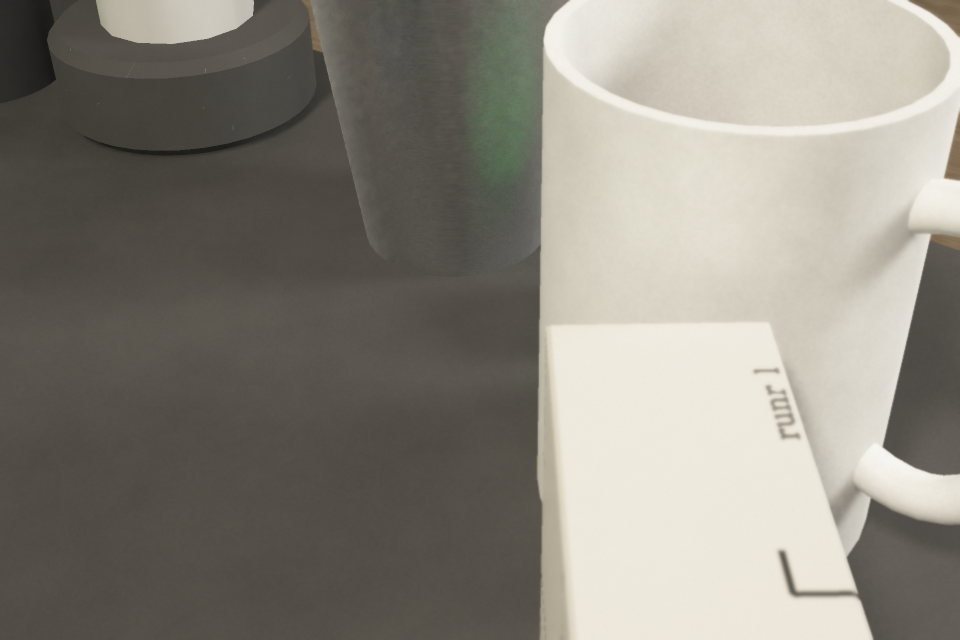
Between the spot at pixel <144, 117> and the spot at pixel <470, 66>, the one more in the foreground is the spot at pixel <470, 66>.
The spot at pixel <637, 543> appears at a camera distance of 16.9 centimetres.
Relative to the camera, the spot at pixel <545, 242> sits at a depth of 25.3 centimetres.
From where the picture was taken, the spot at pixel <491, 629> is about 26.3 centimetres away.
